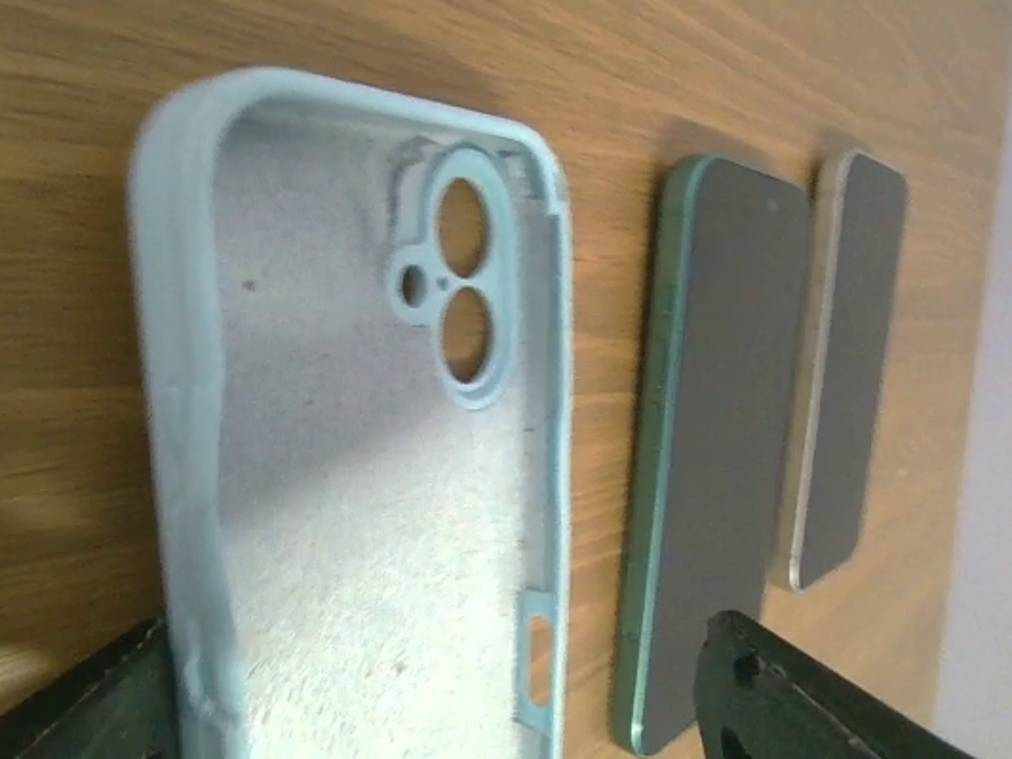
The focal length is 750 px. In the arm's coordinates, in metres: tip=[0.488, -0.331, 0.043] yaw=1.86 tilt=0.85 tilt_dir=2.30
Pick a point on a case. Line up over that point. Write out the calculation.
Case: pixel (360, 503)
Going straight down, the gripper lands at: (342, 619)
Error right in the picture ≈ 0.003 m
Error up in the picture ≈ 0.018 m
Picture right, in the arm's axes = (cos(yaw), sin(yaw)) = (cos(1.86), sin(1.86)) = (-0.285, 0.958)
Picture up, in the arm's axes = (-sin(yaw), cos(yaw)) = (-0.958, -0.285)
Move = error right * picture right + error up * picture up = 0.003 * (-0.285, 0.958) + 0.018 * (-0.958, -0.285) = (-0.018, -0.002) m
Goal = tip + move = (0.488, -0.331) + (-0.018, -0.002) = (0.470, -0.333) m
Length of the move = sqrt((-0.018)^2 + (-0.002)^2) = 0.018 m
Lined up already (within 0.02 m)? 0.018 < 0.02, so yes
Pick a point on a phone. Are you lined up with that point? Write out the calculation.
Phone: pixel (860, 189)
Going straight down, the gripper lands at: (342, 619)
Error right in the picture ≈ 0.206 m
Error up in the picture ≈ 0.082 m
Picture right, in the arm's axes = (cos(yaw), sin(yaw)) = (cos(1.86), sin(1.86)) = (-0.285, 0.958)
Picture up, in the arm's axes = (-sin(yaw), cos(yaw)) = (-0.958, -0.285)
Move = error right * picture right + error up * picture up = 0.206 * (-0.285, 0.958) + 0.082 * (-0.958, -0.285) = (-0.137, 0.174) m
Goal = tip + move = (0.488, -0.331) + (-0.137, 0.174) = (0.351, -0.157) m
Length of the move = sqrt((-0.137)^2 + 0.174^2) = 0.221 m
Lined up (within 0.02 m)? 0.221 >= 0.02, so no
